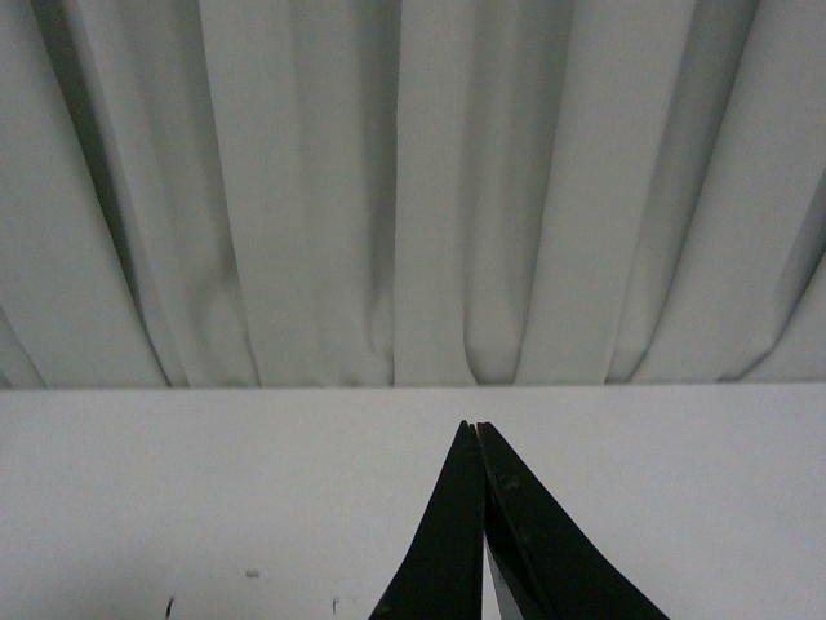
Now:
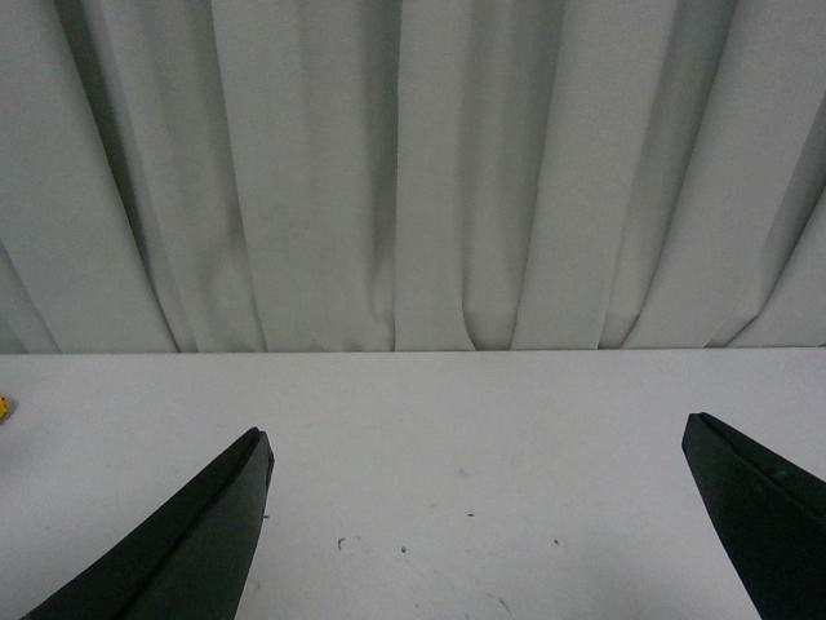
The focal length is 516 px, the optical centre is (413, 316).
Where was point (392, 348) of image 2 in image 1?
[391, 383]
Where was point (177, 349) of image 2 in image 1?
[167, 384]
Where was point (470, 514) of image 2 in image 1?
hidden
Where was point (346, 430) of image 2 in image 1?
[342, 474]
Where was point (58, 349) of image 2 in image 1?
[44, 384]
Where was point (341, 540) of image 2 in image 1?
[336, 602]
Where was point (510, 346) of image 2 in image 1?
[514, 381]
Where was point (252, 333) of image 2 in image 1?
[245, 367]
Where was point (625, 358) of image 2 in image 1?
[634, 393]
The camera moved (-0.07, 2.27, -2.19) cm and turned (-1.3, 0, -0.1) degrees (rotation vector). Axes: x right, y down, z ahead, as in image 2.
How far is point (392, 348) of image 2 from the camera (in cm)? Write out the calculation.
Same point in image 1: (391, 383)
Lens distortion: small
With the camera's turn undone = (391, 383) rotated by (1.3, 0, 0.1) degrees = (391, 371)
Parallax in y = 371 - 348 = 23 px
Pixels from centre = 371 - 316 = 55 px
Depth = (focal length × move down - pixels from centre × move ahead) / parallax = (516 × 2.27 - 55 × (-2.19)) / 23 = (1171.32 - (-120.45)) / 23 = 1291.77 / 23 = 56.2 cm
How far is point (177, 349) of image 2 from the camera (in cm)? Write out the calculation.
Same point in image 1: (167, 384)
Lens distortion: small
With the camera's turn undone = (167, 384) rotated by (1.3, 0, 0.1) degrees = (168, 372)
Parallax in y = 372 - 349 = 23 px
Pixels from centre = 372 - 316 = 56 px
Depth = (focal length × move down - pixels from centre × move ahead) / parallax = (516 × 2.27 - 56 × (-2.19)) / 23 = (1171.32 - (-122.64)) / 23 = 1293.96 / 23 = 56.3 cm
